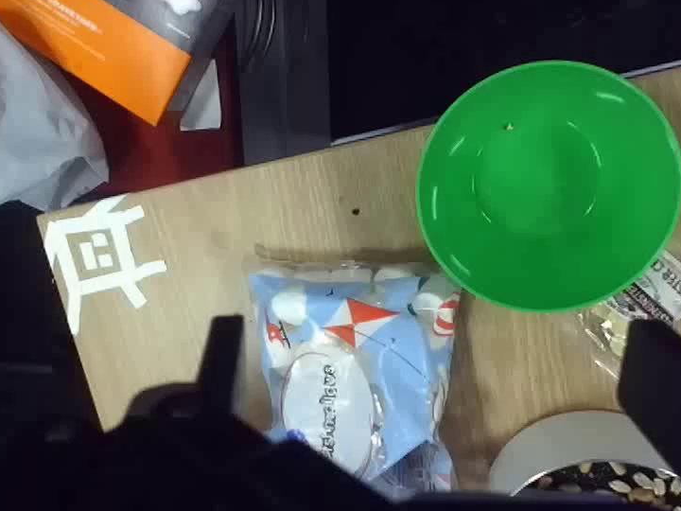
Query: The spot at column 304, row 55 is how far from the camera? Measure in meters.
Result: 1.09
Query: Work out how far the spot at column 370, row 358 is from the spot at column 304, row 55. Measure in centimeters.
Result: 72
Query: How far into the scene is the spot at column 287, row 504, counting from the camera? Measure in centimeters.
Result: 9
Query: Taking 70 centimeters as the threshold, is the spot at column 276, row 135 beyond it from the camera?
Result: Yes
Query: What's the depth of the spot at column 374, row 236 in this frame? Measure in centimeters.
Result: 54
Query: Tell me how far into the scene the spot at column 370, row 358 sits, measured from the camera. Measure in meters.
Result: 0.48
